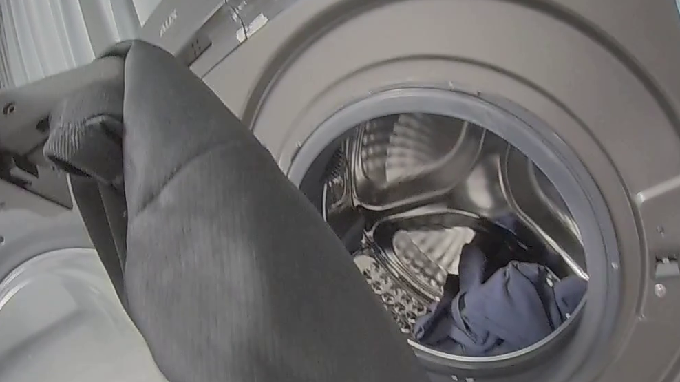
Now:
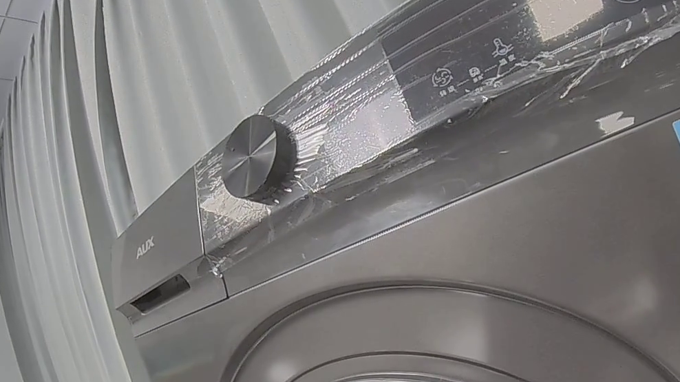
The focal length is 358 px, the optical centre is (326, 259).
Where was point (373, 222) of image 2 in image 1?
out of view
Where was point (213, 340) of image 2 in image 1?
[233, 88]
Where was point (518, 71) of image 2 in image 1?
out of view
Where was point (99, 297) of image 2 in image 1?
hidden
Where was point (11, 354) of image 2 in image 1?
hidden
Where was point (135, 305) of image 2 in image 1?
hidden
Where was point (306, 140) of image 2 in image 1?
out of view
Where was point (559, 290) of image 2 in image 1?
out of view
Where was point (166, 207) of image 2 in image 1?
out of view
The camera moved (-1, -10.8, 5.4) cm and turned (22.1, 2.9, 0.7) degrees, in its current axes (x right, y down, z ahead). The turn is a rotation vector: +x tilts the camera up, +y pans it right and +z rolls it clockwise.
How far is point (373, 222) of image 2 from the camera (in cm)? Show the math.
In image 1: out of view, so can't triangulate
Depth ≈ 20.9 cm
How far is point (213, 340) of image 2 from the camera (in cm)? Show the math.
In image 1: (233, 88)
Lens distortion: too large to triangulate
Depth ≈ 31.3 cm
